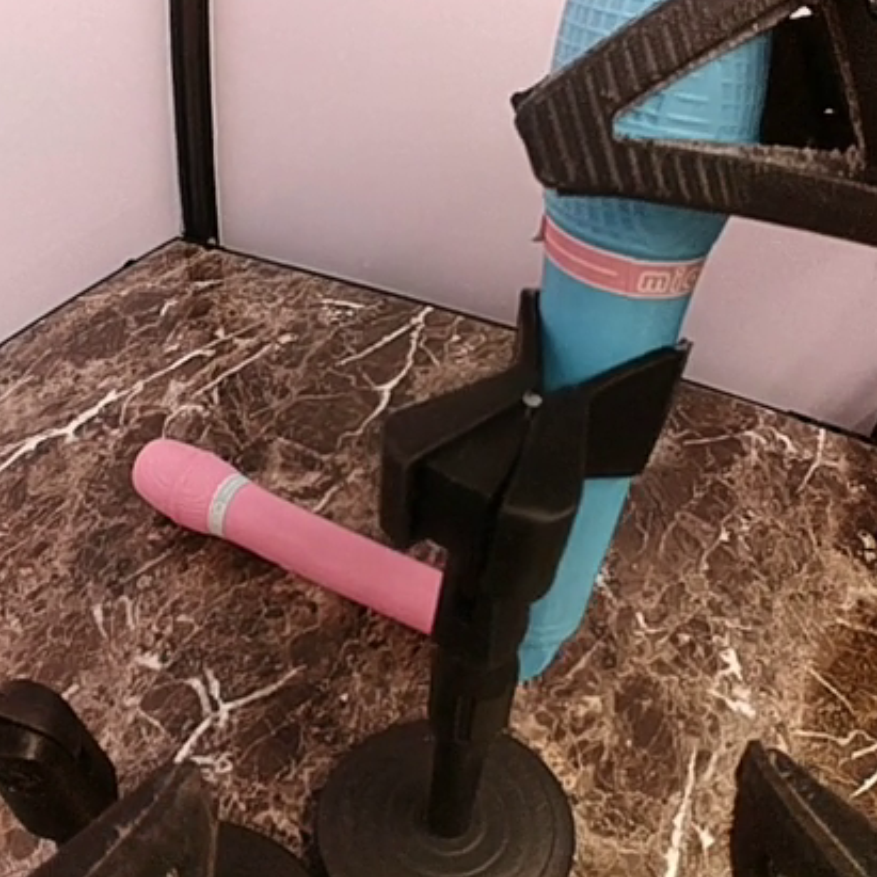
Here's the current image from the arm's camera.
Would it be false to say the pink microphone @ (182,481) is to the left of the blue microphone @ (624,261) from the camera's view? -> No.
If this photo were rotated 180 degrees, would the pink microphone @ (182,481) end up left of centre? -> No.
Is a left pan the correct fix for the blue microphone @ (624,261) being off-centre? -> No.
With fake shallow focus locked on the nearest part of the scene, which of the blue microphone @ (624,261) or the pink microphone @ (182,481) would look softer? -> The pink microphone.
